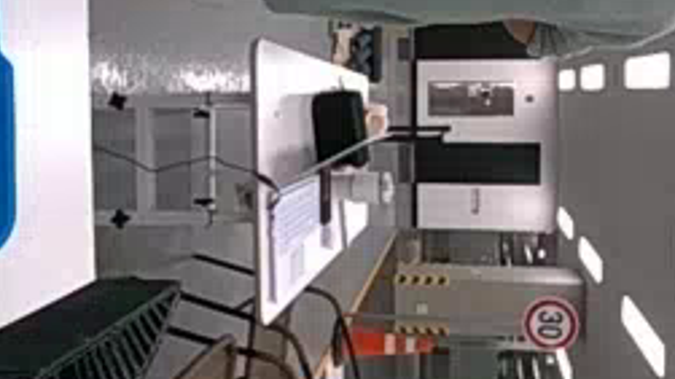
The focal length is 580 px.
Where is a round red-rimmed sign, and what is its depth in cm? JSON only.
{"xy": [552, 323], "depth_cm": 479.3}
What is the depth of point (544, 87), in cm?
909.9
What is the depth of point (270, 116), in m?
1.252
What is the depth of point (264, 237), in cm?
119.4
